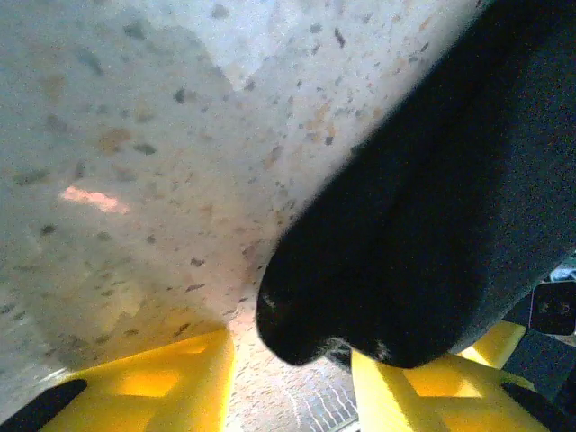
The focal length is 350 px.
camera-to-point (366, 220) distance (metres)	0.078
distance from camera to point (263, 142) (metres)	0.054
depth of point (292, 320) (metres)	0.085
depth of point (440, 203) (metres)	0.073
